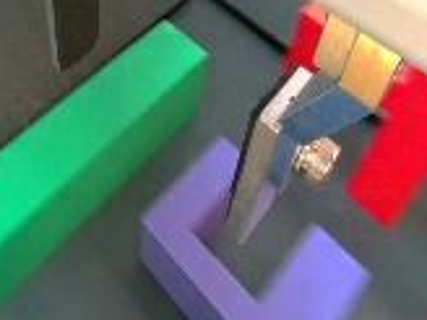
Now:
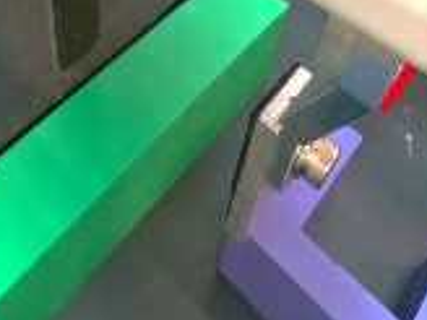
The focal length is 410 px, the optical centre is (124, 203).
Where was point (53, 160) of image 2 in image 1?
[12, 174]
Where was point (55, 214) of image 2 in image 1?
[11, 214]
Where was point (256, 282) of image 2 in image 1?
[161, 268]
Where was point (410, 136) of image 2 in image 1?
hidden
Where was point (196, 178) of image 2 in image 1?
[131, 189]
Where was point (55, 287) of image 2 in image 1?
[13, 267]
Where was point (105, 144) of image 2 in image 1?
[51, 163]
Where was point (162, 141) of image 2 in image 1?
[95, 162]
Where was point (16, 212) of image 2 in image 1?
out of view
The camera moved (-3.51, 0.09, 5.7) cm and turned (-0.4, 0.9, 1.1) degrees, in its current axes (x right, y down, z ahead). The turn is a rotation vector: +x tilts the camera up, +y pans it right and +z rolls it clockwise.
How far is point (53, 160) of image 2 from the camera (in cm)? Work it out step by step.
In image 1: (12, 174)
Lens distortion: small, but non-square pixels can throw off triangulation
Depth by eye ≈ 15.6 cm
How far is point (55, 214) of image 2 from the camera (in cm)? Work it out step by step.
In image 1: (11, 214)
Lens distortion: small
With the camera's turn undone = (11, 214) rotated by (0.4, -0.9, -1.1) degrees = (4, 213)
Shift in x = 4 − 55 = -51 px
Pixels from centre = 4 − 124 = -120 px
Depth = (focal length × move right − pixels from centre × move ahead) ÷ shift = (410 × (-3.51) − (-120) × 5.7) ÷ (-51) = (-1439.1 − (-684)) ÷ (-51) = -755.1 ÷ (-51) = 14.8 cm
